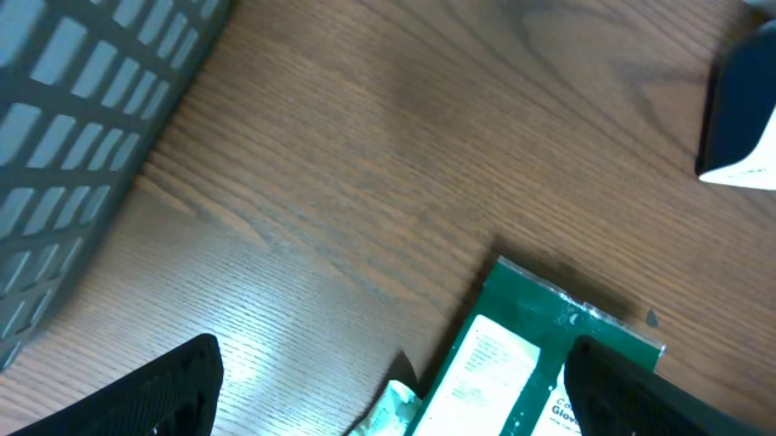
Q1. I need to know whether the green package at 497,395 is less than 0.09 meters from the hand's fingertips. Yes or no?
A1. no

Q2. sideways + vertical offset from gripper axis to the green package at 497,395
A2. right by 0.075 meters and down by 0.158 meters

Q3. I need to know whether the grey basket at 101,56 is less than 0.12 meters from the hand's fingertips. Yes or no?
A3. no

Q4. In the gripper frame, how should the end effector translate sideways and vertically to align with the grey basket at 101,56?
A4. left by 0.125 meters and up by 0.061 meters

